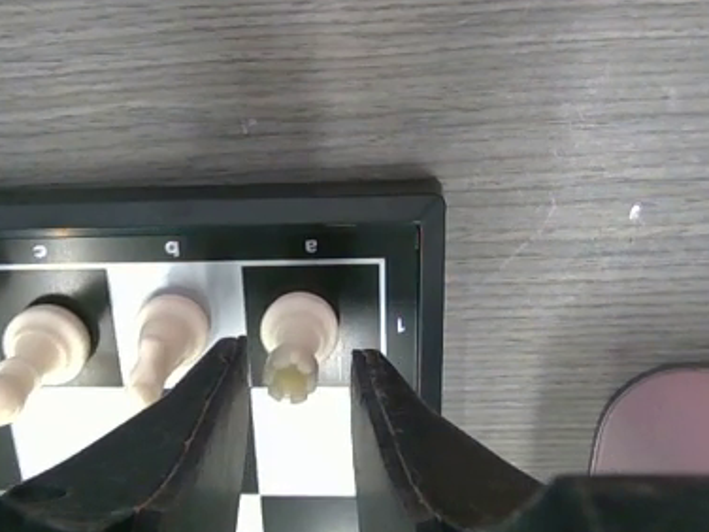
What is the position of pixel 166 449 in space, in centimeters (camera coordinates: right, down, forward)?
(-2.3, 2.2, 8.7)

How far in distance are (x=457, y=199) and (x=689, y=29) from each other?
6.1 cm

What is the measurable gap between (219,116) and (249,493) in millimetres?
95

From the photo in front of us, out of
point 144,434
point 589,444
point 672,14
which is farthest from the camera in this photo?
point 589,444

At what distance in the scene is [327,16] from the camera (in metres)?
0.16

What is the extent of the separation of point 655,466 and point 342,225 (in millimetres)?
88

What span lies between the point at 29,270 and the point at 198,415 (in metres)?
0.09

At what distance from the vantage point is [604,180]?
0.18 metres

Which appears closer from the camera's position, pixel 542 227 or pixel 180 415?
pixel 180 415

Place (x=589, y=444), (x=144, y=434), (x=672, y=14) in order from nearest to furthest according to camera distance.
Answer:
(x=144, y=434) → (x=672, y=14) → (x=589, y=444)

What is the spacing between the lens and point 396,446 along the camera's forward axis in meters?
0.09

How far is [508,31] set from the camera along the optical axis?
16.5cm

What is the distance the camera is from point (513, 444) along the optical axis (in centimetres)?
20.0

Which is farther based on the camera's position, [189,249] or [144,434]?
[189,249]

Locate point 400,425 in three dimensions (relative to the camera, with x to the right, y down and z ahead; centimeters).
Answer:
(0.6, 2.1, 9.8)

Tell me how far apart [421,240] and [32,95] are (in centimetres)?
9.8

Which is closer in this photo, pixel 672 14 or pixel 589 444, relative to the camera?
pixel 672 14

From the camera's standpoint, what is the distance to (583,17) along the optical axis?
0.536ft

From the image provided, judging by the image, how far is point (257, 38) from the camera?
16.6 centimetres

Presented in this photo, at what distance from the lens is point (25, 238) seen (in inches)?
6.55

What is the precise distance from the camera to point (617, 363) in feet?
0.63

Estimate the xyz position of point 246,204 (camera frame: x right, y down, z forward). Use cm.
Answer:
(-2.4, -1.4, 16.5)

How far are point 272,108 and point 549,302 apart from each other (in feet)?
0.27
